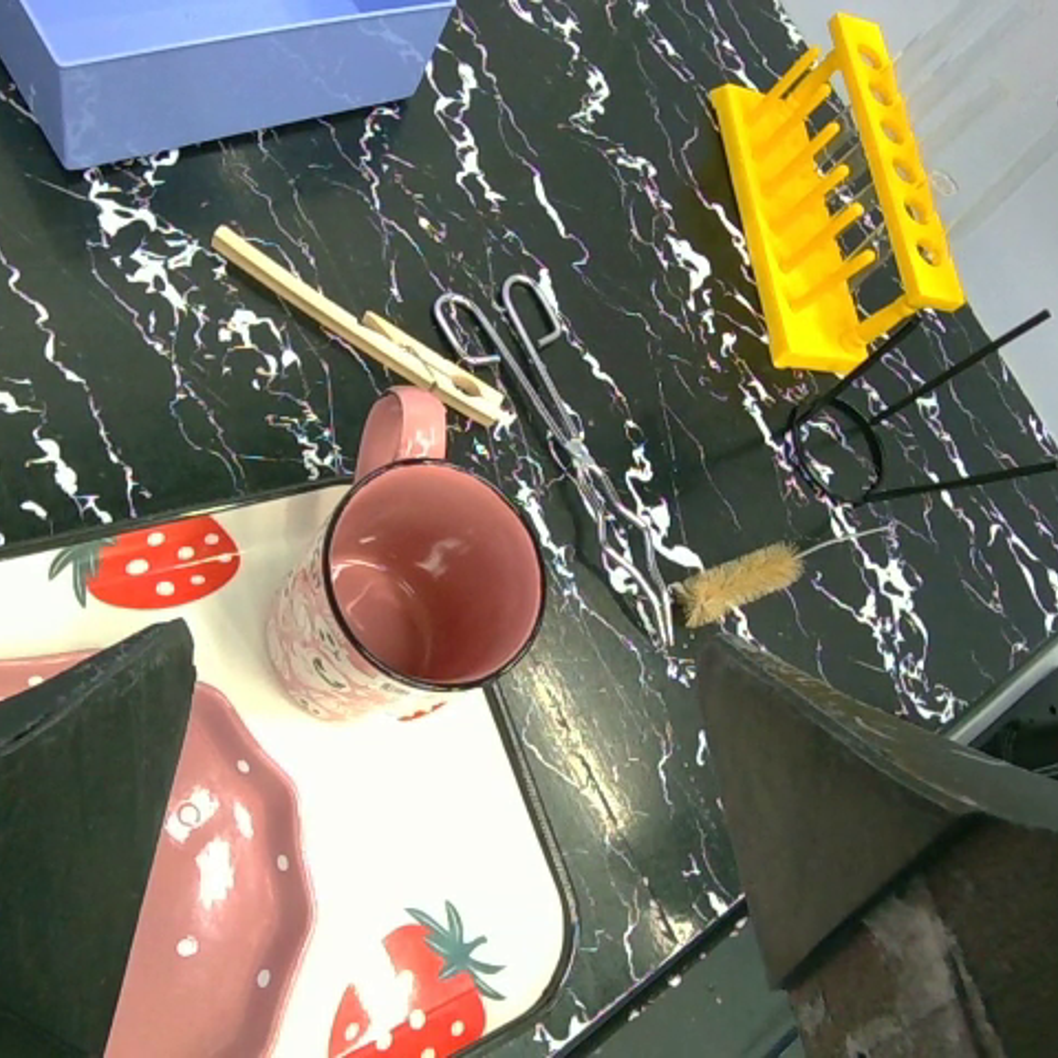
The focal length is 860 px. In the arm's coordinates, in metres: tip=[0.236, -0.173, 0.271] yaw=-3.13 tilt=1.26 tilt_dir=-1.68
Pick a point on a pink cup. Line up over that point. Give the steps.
Pink cup: pixel (415, 600)
Where the gripper would land: (238, 776)
Error right in the image: about 0.075 m
Error up in the image: about 0.086 m
Image right, in the arm's axes = (cos(yaw), sin(yaw)) = (cos(-3.13), sin(-3.13)) = (-1.000, -0.012)
Image up, in the arm's axes = (-sin(yaw), cos(yaw)) = (0.012, -1.000)
Move = error right * image right + error up * image up = 0.075 * (-1.000, -0.012) + 0.086 * (0.012, -1.000) = (-0.074, -0.087) m
New position = tip + move = (0.236, -0.173) + (-0.074, -0.087) = (0.162, -0.260) m
Length of the move = sqrt((-0.074)^2 + (-0.087)^2) = 0.114 m
Lined up to begin with (within 0.02 m)? 0.114 >= 0.02, so no
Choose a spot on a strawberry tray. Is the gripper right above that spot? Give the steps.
Strawberry tray: pixel (355, 898)
Where the gripper would land: (238, 776)
Error right in the image: about 0.058 m
Error up in the image: about -0.048 m
Image right, in the arm's axes = (cos(yaw), sin(yaw)) = (cos(-3.13), sin(-3.13)) = (-1.000, -0.012)
Image up, in the arm's axes = (-sin(yaw), cos(yaw)) = (0.012, -1.000)
Move = error right * image right + error up * image up = 0.058 * (-1.000, -0.012) + (-0.048) * (0.012, -1.000) = (-0.059, 0.047) m
New position = tip + move = (0.236, -0.173) + (-0.059, 0.047) = (0.177, -0.126) m
Length of the move = sqrt((-0.059)^2 + 0.047^2) = 0.075 m
Lined up (within 0.02 m)? 0.075 >= 0.02, so no
